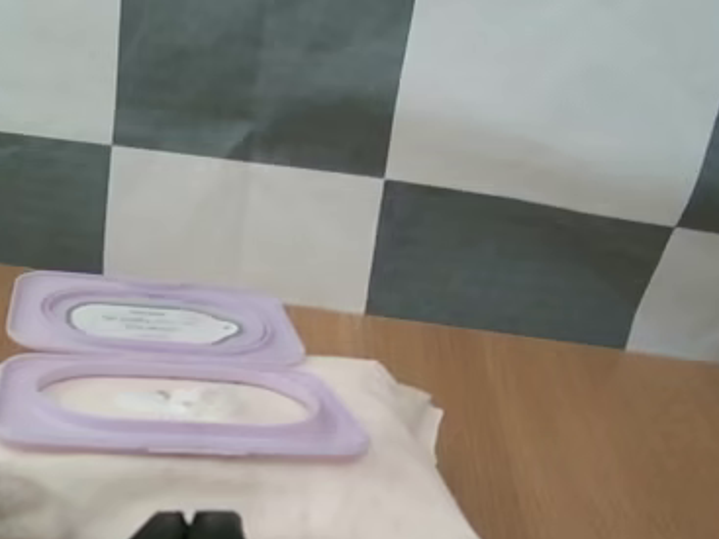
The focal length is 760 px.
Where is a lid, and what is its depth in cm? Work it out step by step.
Position in the image: (59, 310)
Edges: (11, 308), (294, 331)
Size in pixels = sqrt((294 - 11)^2 + (331 - 308)^2) = 284 px
True size ≈ 10.9 cm
Distance = focal length * true size / size in pixels = 760 * 10.9 / 284 = 29.2 cm
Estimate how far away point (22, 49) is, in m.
0.42
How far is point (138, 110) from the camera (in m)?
0.43
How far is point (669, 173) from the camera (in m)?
0.39
